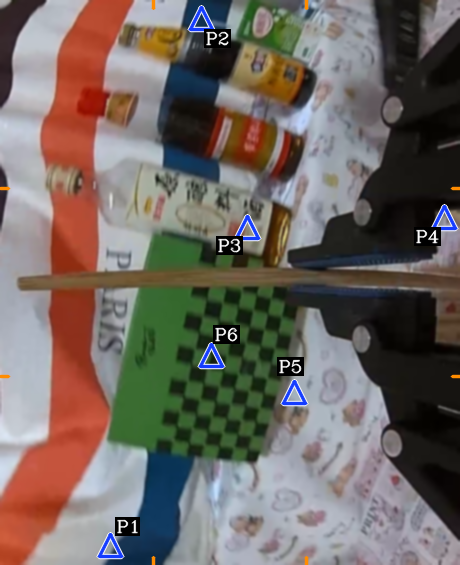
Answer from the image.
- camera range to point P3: 33 centimetres
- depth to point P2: 36 centimetres
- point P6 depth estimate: 26 centimetres
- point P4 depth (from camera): 30 centimetres
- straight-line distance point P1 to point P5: 25 centimetres
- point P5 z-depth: 29 centimetres
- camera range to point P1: 25 centimetres
